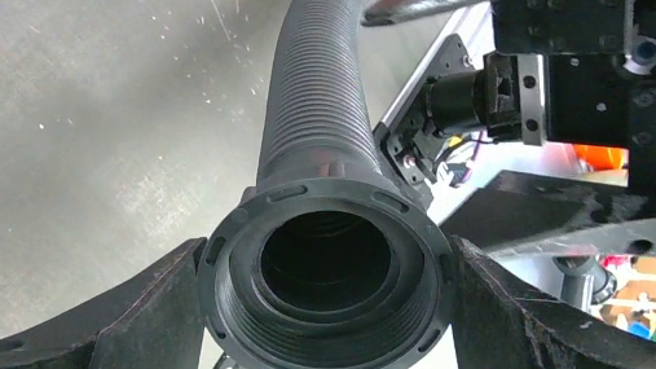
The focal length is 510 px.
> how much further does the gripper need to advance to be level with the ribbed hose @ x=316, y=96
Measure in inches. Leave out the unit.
2.7
